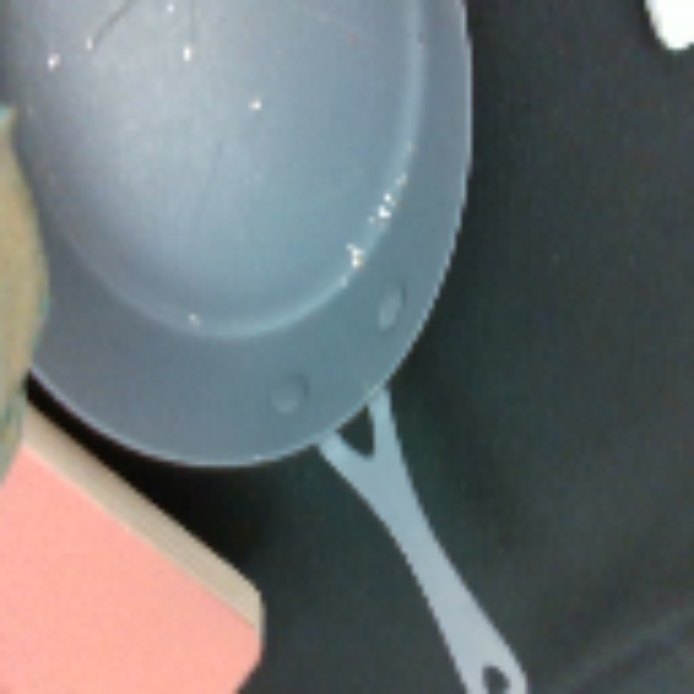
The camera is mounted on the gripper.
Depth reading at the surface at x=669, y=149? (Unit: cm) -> Roughly 17.5 centimeters
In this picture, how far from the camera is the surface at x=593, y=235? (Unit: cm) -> Roughly 18.5 centimeters
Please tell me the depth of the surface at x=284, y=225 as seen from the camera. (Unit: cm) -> Roughly 18.4 centimeters
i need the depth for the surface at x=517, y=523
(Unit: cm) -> Roughly 22.7 centimeters
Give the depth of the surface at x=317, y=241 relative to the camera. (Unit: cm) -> Roughly 18.5 centimeters
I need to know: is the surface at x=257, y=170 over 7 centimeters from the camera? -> Yes
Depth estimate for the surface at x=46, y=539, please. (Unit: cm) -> Roughly 17.1 centimeters
